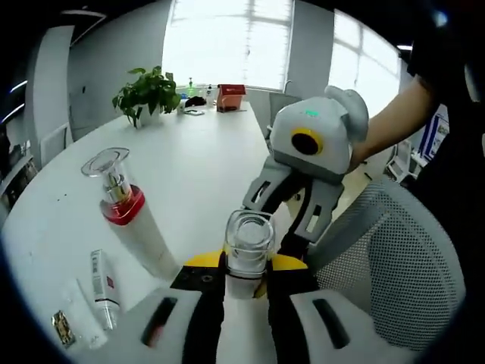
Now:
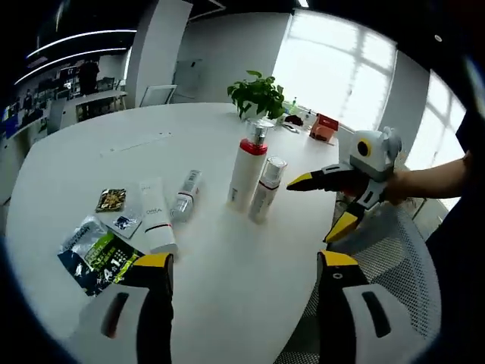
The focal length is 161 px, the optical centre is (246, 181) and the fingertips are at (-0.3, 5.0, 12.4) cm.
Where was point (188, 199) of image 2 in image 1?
[107, 306]
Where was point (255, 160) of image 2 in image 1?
[131, 228]
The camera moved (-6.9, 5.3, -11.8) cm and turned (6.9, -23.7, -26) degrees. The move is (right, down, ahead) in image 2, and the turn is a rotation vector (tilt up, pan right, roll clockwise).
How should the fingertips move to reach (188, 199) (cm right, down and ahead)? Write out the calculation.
In image 1: (107, 306)
Lens distortion: too large to triangulate
Estimated depth ≈ 26.1 cm
Right of the camera ≈ -9.9 cm
Down from the camera ≈ 3.1 cm
From the fingertips = (right, down, depth) − fingertips = (-9.9, 3.1, 26.1) − (-0.3, 5.0, 12.4) = (-9.6, -1.9, 13.7) cm
Between the fingers? no
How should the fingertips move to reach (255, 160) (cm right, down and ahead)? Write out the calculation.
In image 1: (131, 228)
Lens distortion: too large to triangulate
Estimated depth ≈ 25.0 cm
Right of the camera ≈ 1.5 cm
Down from the camera ≈ -3.4 cm
From the fingertips = (right, down, depth) − fingertips = (1.5, -3.4, 25.0) − (-0.3, 5.0, 12.4) = (1.8, -8.4, 12.6) cm
Between the fingers? no
